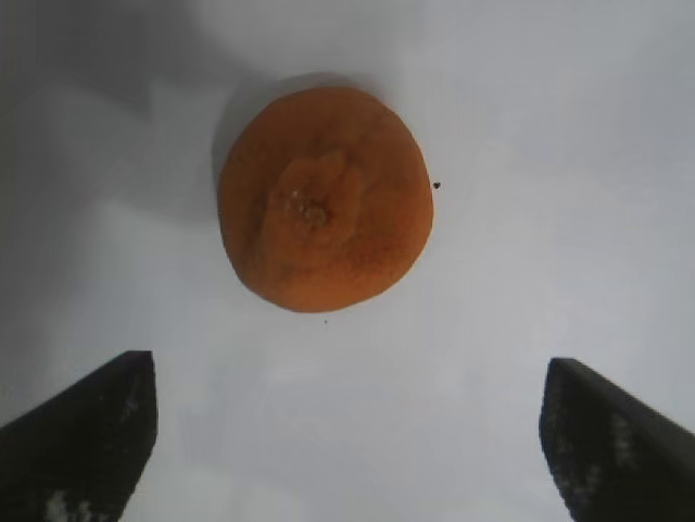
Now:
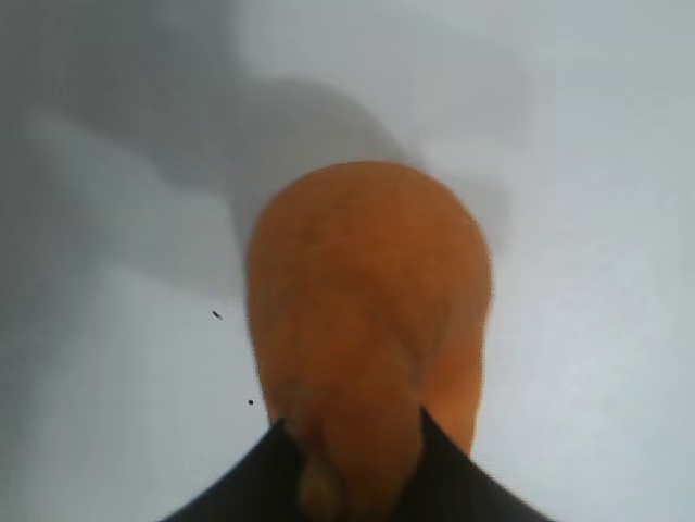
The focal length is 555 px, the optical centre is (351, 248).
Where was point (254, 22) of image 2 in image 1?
out of view
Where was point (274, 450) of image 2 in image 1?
on the gripper
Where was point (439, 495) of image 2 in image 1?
on the gripper
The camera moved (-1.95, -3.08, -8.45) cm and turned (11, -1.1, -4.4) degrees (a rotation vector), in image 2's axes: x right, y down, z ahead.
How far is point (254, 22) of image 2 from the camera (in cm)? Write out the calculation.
Same point in image 1: out of view, so can't triangulate
Depth by eye ≈ 24.2 cm
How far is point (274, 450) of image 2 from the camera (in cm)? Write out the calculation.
Same point in image 1: it moves with the camera, so can't triangulate
Depth by eye ≈ 8.1 cm
